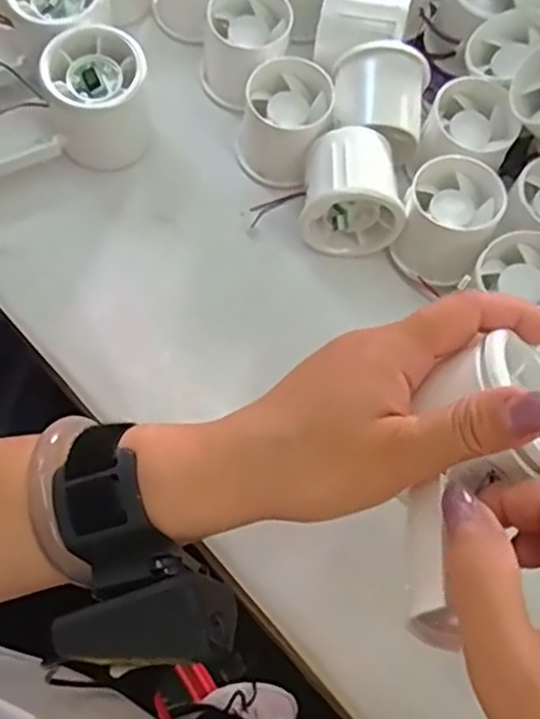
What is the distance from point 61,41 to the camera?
1.333 feet

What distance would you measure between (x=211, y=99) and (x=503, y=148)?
0.603 feet

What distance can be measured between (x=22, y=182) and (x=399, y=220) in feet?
0.74

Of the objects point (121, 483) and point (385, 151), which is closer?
point (121, 483)

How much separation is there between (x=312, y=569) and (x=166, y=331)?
0.15 meters

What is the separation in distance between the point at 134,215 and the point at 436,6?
0.24 metres

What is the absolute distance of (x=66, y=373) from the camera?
394 millimetres

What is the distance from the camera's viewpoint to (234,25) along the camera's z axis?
1.460ft

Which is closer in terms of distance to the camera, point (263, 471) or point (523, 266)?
point (263, 471)

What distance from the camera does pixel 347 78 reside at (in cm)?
42.8

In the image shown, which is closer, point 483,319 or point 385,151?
point 483,319

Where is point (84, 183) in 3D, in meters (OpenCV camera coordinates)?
(-0.113, -0.106, 0.436)

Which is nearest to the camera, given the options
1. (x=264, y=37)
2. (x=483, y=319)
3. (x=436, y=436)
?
(x=436, y=436)

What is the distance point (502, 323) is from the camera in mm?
276

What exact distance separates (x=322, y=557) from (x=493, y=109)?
0.28m

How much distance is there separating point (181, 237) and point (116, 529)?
21.6 cm

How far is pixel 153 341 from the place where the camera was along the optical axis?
40.6cm

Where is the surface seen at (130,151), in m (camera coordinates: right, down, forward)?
(-0.086, -0.127, 0.443)

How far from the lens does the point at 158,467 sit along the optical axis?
0.26 metres

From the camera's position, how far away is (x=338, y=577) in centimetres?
36.3

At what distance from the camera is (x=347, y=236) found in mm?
424

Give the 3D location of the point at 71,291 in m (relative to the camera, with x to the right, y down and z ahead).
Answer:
(-0.115, -0.039, 0.410)

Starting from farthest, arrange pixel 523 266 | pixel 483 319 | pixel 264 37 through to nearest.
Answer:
pixel 264 37 → pixel 523 266 → pixel 483 319
